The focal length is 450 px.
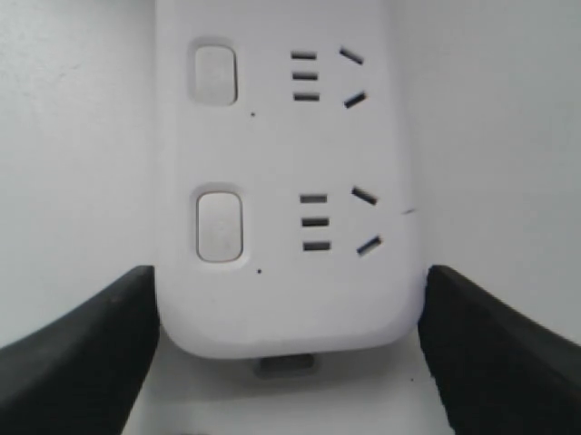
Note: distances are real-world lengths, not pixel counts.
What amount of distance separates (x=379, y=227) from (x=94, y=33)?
11.5cm

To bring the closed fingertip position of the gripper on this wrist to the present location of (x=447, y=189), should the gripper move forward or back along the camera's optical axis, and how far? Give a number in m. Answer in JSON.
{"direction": "forward", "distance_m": 0.039}

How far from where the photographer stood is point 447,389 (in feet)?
0.286

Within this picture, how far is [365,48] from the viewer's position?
13.2 centimetres

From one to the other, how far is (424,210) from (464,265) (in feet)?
0.075

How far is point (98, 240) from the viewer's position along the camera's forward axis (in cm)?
13.7

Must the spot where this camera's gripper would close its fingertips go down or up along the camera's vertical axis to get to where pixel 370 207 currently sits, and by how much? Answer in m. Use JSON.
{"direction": "up", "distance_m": 0.029}

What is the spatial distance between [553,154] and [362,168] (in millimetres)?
93

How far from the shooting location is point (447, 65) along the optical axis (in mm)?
171

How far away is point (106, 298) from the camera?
94 millimetres

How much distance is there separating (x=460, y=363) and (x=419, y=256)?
0.042 meters

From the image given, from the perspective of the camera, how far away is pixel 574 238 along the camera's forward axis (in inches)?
6.39

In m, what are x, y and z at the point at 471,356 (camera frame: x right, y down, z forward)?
(0.031, 0.027, 0.076)

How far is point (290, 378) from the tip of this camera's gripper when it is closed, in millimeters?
27

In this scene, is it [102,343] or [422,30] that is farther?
[422,30]

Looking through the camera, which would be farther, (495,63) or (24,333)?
(495,63)

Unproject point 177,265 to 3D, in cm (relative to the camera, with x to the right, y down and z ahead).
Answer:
(-2.7, 1.6, 10.8)

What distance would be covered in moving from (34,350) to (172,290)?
0.034 metres

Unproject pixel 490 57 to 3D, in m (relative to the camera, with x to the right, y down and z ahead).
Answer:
(0.079, -0.055, 0.176)

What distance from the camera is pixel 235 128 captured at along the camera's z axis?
0.392 ft

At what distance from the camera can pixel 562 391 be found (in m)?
0.062

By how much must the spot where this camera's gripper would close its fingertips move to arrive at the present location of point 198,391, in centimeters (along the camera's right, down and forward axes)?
(-2.8, 2.4, 1.0)

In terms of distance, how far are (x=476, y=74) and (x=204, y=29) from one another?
4.17 inches

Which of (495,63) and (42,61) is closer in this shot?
(42,61)

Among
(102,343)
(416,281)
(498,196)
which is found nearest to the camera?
(102,343)

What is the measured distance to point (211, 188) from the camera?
11.5 cm

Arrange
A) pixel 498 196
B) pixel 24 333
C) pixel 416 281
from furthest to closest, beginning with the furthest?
pixel 498 196, pixel 24 333, pixel 416 281
